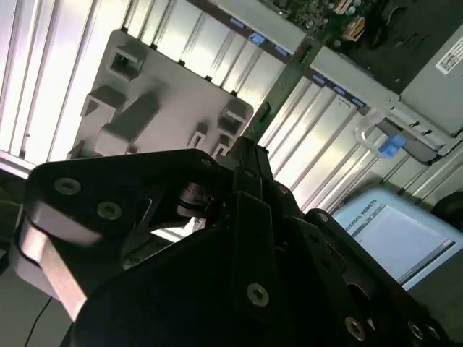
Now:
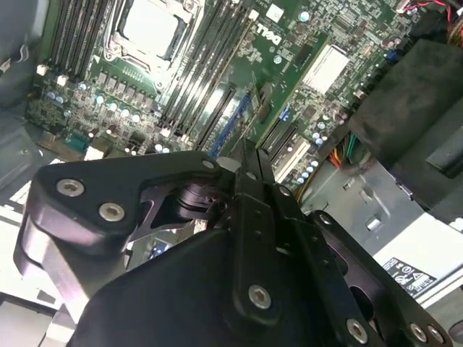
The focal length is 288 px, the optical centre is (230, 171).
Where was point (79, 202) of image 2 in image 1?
on the gripper
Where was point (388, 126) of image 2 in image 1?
out of view
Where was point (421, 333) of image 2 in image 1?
on the gripper
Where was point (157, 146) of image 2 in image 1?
out of view
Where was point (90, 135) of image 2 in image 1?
out of view
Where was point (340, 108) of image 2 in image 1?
out of view
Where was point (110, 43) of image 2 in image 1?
out of view
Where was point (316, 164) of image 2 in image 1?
out of view
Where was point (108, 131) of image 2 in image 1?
out of view
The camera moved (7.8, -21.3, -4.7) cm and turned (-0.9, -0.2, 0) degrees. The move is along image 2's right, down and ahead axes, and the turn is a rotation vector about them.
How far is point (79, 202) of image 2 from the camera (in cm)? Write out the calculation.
In image 1: it moves with the camera, so can't triangulate
Estimated depth ~ 7.1 cm
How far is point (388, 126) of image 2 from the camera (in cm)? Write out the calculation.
In image 1: out of view, so can't triangulate
Estimated depth ~ 23.7 cm
